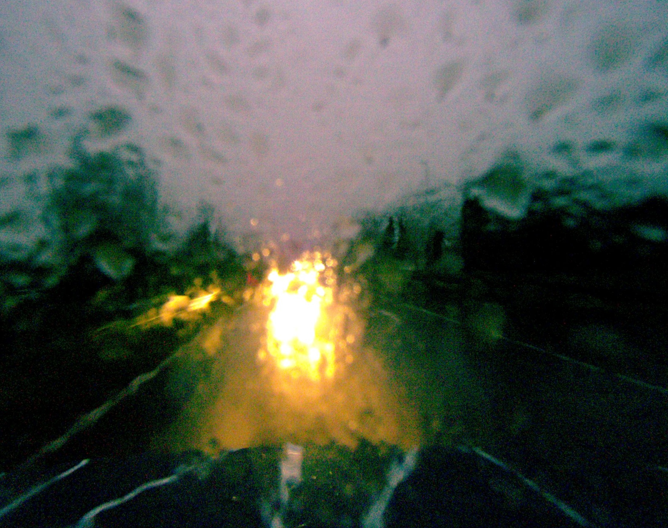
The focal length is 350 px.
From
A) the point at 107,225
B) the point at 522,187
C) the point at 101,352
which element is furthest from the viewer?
the point at 522,187

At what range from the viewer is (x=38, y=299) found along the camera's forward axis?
28398 millimetres

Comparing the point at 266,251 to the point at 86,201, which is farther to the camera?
the point at 266,251

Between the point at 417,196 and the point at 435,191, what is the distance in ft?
119

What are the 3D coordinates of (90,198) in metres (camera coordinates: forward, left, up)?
(10.18, 7.59, 2.01)

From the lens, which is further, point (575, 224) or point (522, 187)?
point (575, 224)

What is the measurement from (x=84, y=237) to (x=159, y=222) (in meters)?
2.50

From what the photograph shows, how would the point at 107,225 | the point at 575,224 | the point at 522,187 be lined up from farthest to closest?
1. the point at 575,224
2. the point at 522,187
3. the point at 107,225

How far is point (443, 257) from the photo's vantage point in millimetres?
54532

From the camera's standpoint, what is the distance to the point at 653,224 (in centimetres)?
3979

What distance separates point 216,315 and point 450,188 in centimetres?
5135

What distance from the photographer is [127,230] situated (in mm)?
10265

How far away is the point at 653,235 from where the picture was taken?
127 ft

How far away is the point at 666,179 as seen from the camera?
3917 cm

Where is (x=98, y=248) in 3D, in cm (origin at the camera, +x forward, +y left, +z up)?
(1074, 773, 51)

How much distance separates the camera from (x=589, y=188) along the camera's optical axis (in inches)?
1676

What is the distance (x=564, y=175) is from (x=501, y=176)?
30.4 metres

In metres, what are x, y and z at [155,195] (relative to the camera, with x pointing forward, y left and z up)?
(11.05, 5.92, 2.23)

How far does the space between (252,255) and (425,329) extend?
133ft

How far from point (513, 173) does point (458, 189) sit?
41.1 metres

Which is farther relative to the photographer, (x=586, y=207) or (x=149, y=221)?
(x=586, y=207)

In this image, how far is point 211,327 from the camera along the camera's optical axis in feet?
33.0

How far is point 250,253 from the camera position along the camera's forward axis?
47.0 meters
